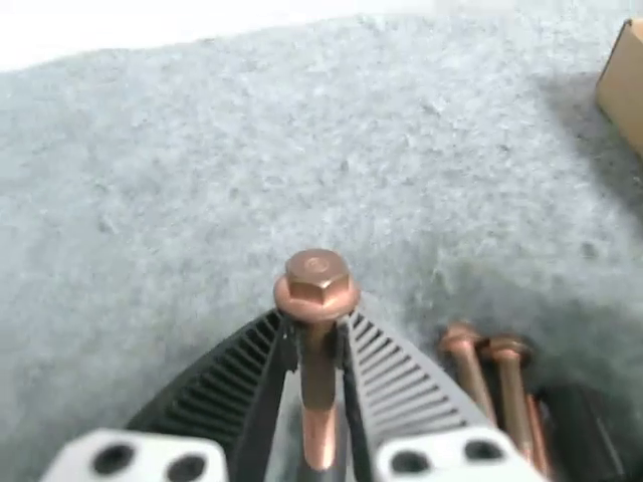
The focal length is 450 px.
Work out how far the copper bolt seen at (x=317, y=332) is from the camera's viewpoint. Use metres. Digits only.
0.107
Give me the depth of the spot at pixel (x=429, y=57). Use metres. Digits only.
0.338
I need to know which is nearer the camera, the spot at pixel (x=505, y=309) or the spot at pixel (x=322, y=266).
spot at pixel (x=322, y=266)
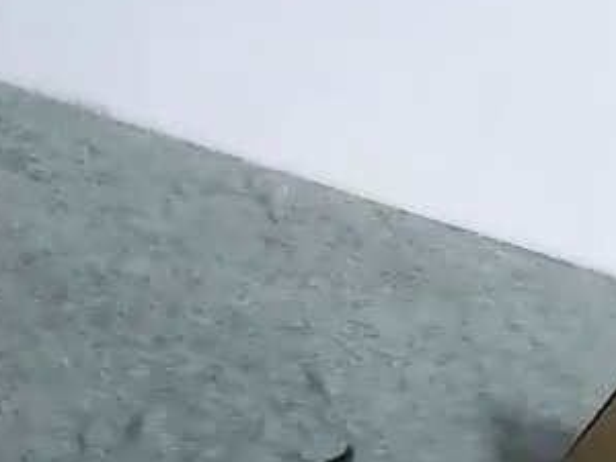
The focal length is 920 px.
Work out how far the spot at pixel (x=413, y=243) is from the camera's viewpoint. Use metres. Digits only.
0.457
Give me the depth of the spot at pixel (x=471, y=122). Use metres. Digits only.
0.469
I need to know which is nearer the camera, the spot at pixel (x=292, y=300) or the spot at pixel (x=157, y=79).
spot at pixel (x=292, y=300)
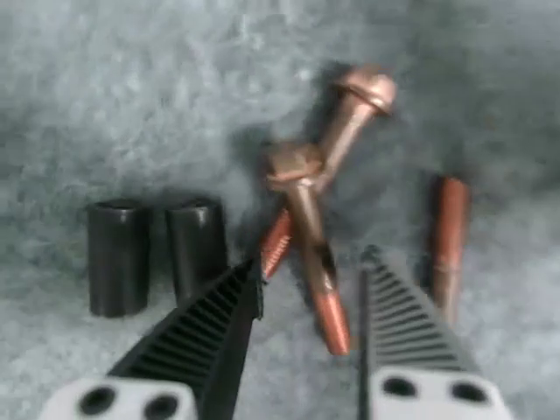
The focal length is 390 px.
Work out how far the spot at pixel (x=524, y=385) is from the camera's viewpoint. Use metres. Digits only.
0.142
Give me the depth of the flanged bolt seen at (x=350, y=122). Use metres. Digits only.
0.119
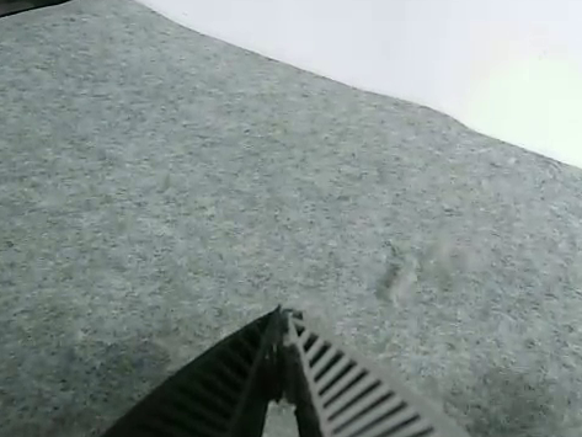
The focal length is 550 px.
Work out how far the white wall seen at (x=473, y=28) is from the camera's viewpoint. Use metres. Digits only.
0.402
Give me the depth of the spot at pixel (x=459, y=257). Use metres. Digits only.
0.308
